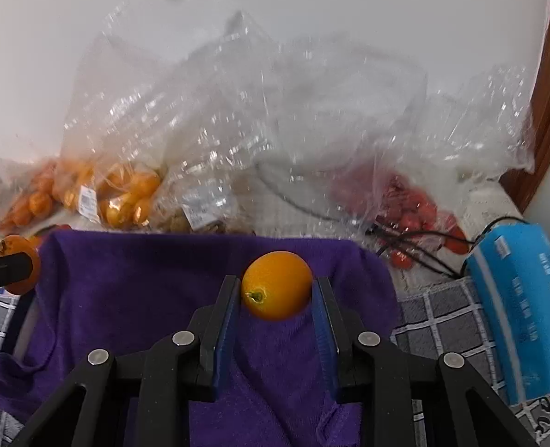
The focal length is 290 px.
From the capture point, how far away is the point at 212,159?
0.241m

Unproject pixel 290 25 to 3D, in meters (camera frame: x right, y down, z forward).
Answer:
(0.016, -0.212, 0.252)

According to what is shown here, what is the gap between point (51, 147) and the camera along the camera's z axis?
0.347 metres

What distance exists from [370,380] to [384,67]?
33.0 centimetres

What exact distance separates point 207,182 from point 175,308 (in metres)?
0.115

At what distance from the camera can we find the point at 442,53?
0.259 metres

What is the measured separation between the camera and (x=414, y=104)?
309mm

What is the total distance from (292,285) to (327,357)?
41mm

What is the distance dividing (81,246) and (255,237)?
7.39 inches

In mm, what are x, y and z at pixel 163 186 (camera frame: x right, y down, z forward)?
(-110, -36, 263)

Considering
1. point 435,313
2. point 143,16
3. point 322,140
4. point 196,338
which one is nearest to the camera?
point 196,338

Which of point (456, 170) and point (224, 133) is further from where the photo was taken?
point (456, 170)

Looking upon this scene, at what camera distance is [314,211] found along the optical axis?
264 millimetres

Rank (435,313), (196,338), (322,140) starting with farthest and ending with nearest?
1. (435,313)
2. (322,140)
3. (196,338)

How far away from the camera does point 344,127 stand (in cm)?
17.9

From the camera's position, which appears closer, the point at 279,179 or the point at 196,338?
the point at 196,338

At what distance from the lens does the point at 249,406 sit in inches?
6.81

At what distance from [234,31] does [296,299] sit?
27.8 cm

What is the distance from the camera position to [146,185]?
301mm

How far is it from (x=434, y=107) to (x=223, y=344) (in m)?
0.347

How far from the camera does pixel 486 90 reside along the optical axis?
0.216 m

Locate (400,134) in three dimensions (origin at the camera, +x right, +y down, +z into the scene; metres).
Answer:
(0.083, -0.059, 0.170)
